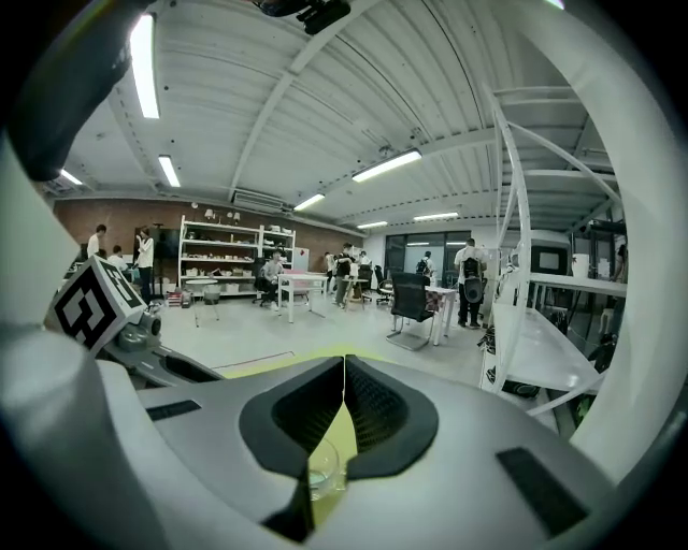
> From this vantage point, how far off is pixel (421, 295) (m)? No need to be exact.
1.80 m
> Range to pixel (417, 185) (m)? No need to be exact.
3.01 m
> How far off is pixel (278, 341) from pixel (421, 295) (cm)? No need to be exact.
185 cm
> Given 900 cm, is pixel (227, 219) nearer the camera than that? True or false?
True
